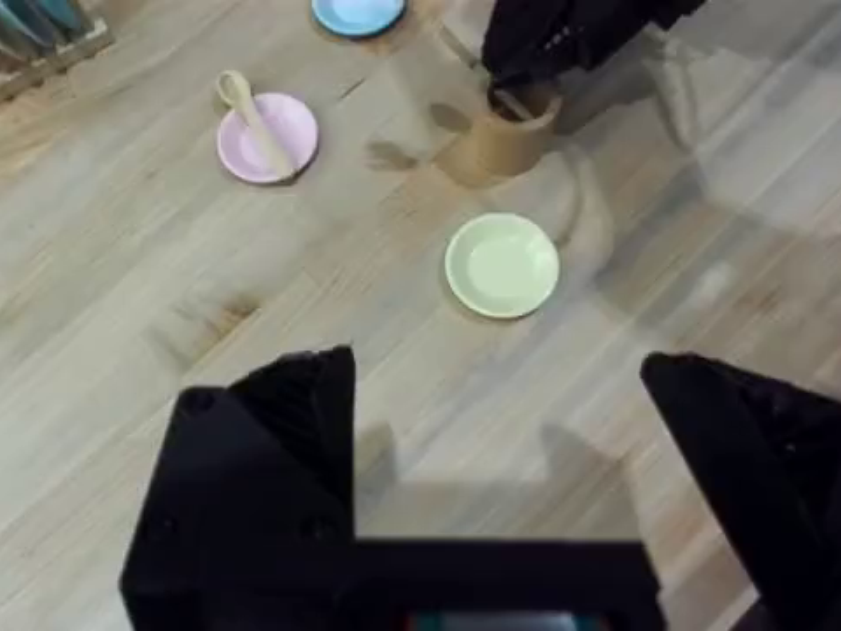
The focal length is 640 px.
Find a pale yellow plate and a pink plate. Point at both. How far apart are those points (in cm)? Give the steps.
Pale yellow plate: at (503, 256), depth ≈ 46.1 cm
Pink plate: at (288, 116), depth ≈ 50.4 cm
Gap across the image ≈ 19.7 cm
Depth gap = 50.4 - 46.1 = 4.3 cm
Total distance = √(gap across the image² + depth gap²) = √(19.7² + 4.3²) = 20.2 cm
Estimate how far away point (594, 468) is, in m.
0.42
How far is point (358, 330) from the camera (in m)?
0.46
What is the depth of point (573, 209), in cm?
47.2
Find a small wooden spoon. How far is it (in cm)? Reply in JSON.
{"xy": [233, 88], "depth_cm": 51.1}
